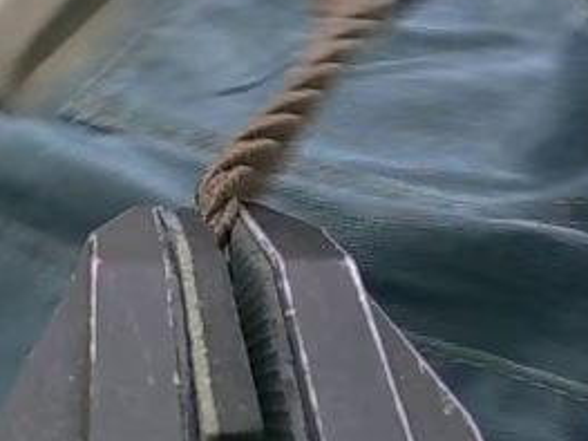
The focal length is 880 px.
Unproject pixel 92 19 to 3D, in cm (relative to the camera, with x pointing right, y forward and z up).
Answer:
(-8.5, 36.6, 8.5)

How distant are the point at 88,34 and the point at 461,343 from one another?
0.213 m

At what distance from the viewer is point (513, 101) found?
29.7 centimetres

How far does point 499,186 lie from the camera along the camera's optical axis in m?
0.265

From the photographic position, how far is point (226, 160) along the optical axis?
9.7cm

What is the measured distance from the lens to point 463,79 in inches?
12.34

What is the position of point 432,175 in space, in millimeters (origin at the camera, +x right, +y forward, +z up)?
(40, 274, 13)

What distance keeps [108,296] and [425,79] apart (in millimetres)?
262

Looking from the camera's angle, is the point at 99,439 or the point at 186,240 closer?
the point at 99,439

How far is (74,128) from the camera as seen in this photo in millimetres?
317

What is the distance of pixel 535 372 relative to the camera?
0.707 ft

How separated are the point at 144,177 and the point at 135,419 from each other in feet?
0.745

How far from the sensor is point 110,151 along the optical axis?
0.298 meters

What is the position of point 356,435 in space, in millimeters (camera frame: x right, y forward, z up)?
(4, 62, -15)

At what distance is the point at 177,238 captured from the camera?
0.081 meters

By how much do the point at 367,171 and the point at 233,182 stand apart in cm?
18.7

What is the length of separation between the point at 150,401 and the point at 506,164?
0.225 metres

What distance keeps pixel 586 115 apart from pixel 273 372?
234mm

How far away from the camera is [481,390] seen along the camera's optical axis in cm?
21.5
